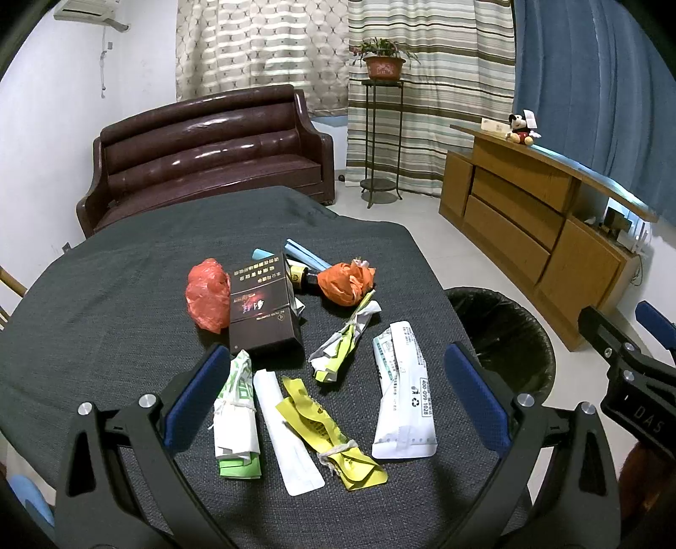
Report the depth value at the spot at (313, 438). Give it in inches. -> 5.0in.
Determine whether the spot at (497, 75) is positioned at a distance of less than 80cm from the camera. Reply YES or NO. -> NO.
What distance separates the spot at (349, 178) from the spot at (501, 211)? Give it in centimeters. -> 138.7cm.
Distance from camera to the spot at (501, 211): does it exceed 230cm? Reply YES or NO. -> NO.
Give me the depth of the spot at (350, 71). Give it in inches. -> 64.8in.
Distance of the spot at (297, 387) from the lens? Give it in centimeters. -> 13.6cm.
